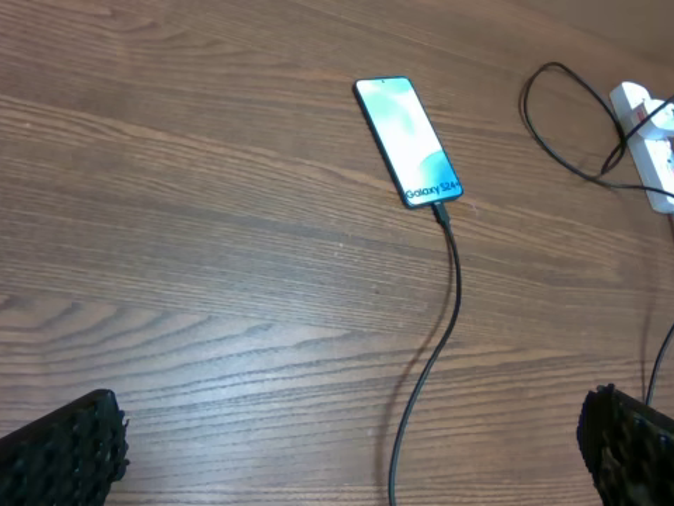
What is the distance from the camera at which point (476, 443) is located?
15.61 inches

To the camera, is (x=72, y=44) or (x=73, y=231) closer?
(x=73, y=231)

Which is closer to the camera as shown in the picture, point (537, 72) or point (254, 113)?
point (254, 113)

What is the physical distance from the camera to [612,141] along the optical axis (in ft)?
2.106

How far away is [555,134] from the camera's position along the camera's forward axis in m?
0.599

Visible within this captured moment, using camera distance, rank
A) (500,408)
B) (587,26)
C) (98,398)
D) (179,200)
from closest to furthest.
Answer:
(98,398) → (179,200) → (500,408) → (587,26)

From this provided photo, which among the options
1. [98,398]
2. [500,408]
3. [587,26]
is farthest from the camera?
[587,26]

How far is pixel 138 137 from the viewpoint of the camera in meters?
0.389

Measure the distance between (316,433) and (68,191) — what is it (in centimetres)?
26.8

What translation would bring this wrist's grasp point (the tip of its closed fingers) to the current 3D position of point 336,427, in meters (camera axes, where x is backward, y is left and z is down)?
(-0.264, 0.001, 0.104)

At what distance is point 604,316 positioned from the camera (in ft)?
1.667

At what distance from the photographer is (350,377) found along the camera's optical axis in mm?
378

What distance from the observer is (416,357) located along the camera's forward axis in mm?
406

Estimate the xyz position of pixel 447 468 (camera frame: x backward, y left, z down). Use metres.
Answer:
(-0.378, -0.092, 0.180)

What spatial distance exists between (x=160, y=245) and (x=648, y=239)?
59.0 cm

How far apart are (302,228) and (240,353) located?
124 millimetres

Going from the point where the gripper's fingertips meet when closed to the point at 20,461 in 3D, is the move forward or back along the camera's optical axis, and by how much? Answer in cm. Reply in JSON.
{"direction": "back", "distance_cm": 3.0}

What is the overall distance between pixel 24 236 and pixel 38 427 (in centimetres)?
31.5

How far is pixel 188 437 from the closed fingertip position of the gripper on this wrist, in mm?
266

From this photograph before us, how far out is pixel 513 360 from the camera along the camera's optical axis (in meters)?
0.442

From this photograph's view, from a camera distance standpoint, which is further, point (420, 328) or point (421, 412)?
point (420, 328)

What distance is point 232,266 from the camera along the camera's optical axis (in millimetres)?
377

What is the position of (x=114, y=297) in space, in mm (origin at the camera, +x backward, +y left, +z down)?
(-336, 164, 33)

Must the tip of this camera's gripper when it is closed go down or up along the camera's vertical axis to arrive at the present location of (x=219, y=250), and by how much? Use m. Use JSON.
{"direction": "up", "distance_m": 0.036}

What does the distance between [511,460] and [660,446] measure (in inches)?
14.89

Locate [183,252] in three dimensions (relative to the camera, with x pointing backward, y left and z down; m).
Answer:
(-0.367, 0.123, 0.000)

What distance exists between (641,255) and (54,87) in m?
0.666
